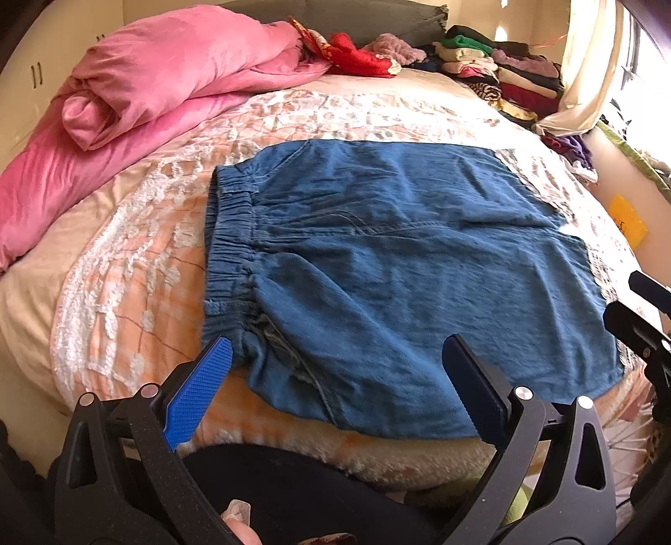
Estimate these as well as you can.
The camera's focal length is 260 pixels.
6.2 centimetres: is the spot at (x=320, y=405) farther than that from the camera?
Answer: Yep.
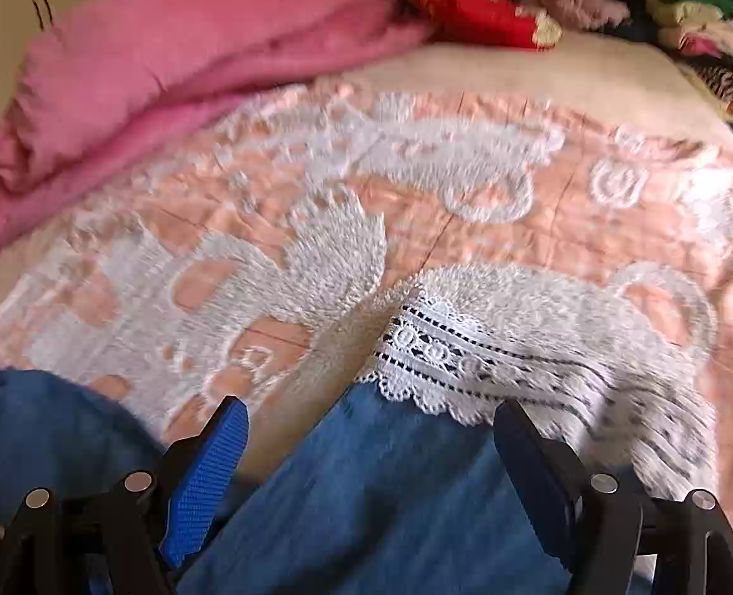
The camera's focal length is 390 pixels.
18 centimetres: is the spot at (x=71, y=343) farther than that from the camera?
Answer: Yep.
